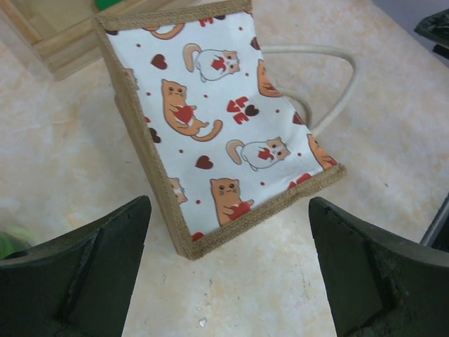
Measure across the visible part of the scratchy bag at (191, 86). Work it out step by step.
Actual size ≈ 21.2 cm
Edge pixels: (151, 13), (265, 218)
Size in pixels = √((265 − 151)² + (218 − 13)²) = 235 px
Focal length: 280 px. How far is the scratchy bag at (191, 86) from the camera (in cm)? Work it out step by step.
Depth = focal length × actual size ÷ size in pixels = 280 × 21.2 ÷ 235 = 25.3 cm
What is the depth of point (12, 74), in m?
0.340
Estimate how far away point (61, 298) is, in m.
0.073
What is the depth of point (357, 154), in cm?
40.5
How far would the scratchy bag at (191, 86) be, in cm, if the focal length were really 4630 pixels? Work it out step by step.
Depth = focal length × actual size ÷ size in pixels = 4630 × 21.2 ÷ 235 = 417.7 cm
